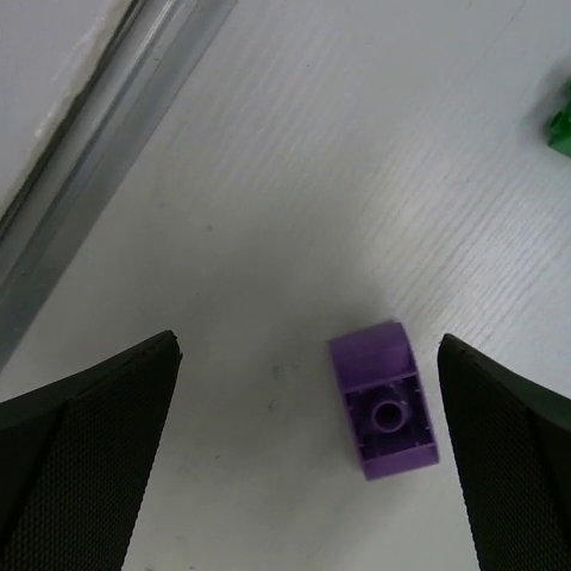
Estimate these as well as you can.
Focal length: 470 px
> Would shoving the purple brick @ (382,400) leftward bring it closer to the middle of the picture?
Yes.
> If the robot shifts sideways to the camera's right, does it go away from or toward the purple brick @ (382,400)?
Toward.
